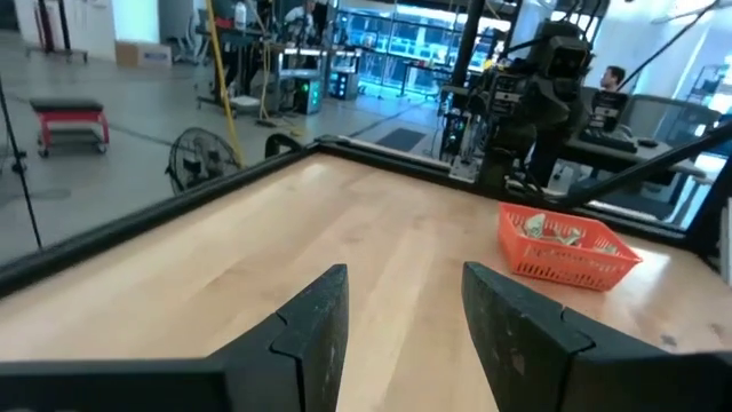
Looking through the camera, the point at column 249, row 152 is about 331.3 cm away.
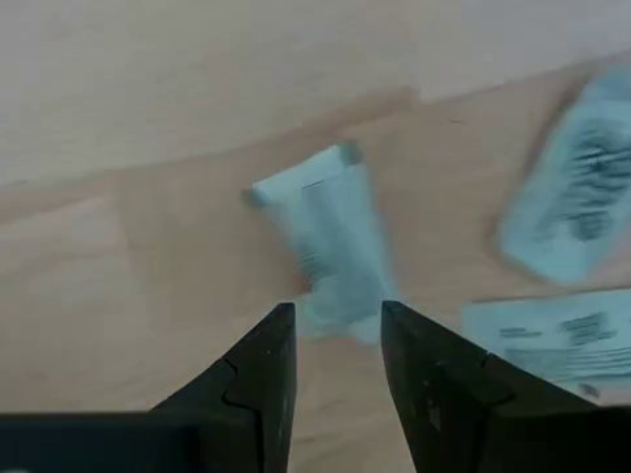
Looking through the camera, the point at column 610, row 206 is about 12.2 cm away.
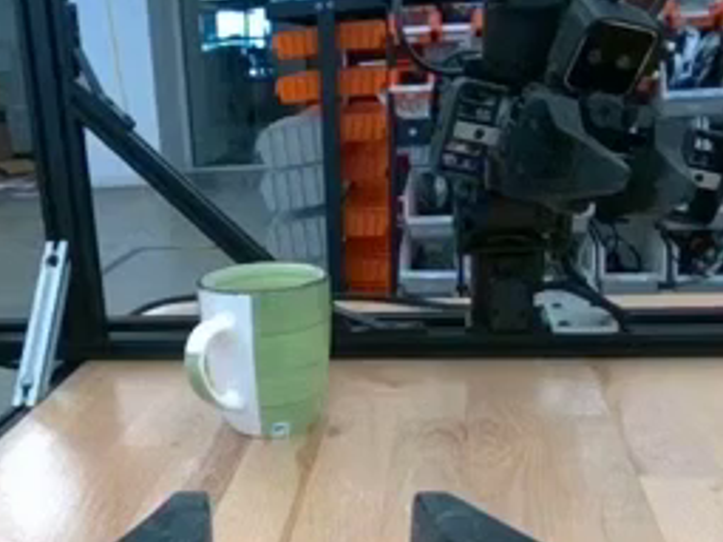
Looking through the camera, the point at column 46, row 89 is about 72.3 cm away.
